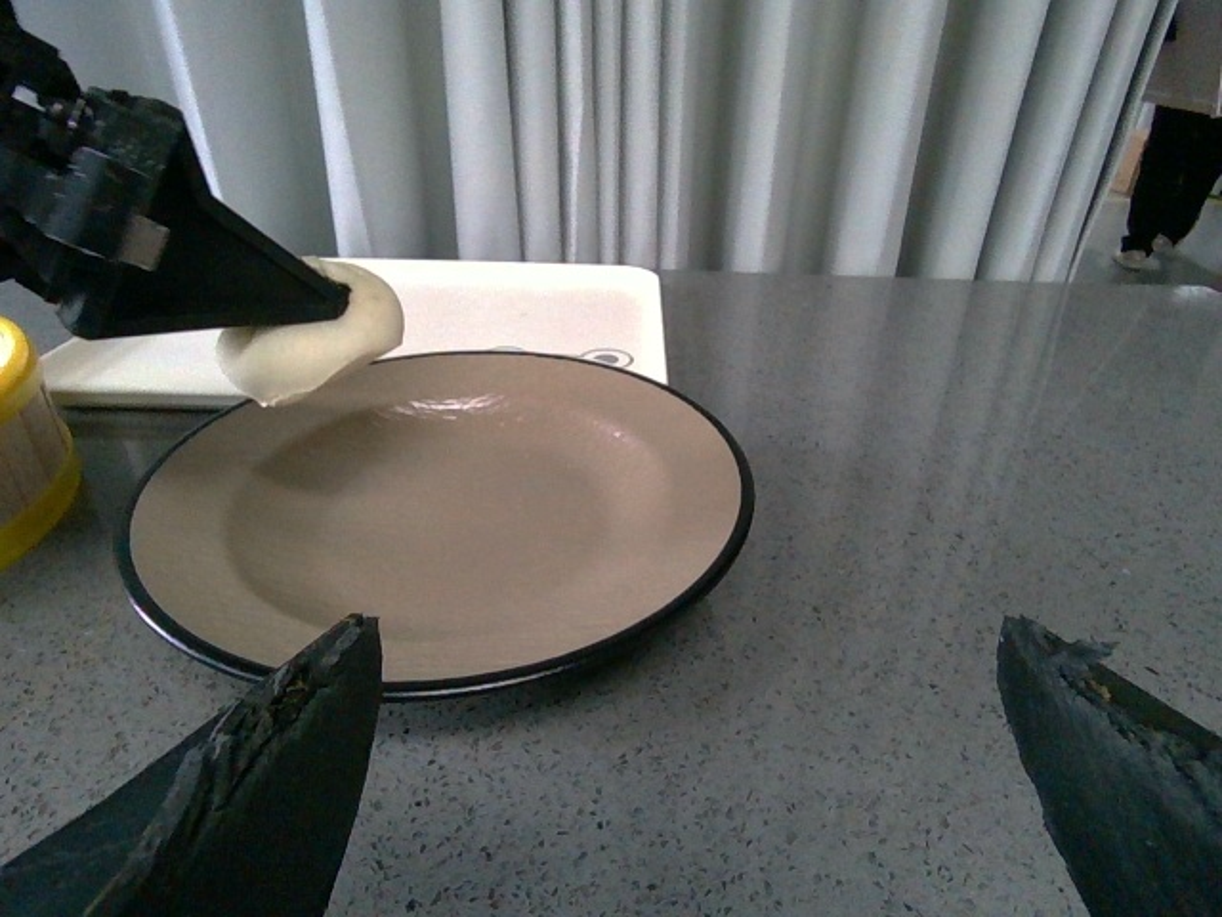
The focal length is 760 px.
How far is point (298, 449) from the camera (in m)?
0.325
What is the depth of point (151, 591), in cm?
22.1
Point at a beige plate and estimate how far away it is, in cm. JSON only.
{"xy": [520, 507], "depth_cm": 32.4}
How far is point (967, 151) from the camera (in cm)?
65.3
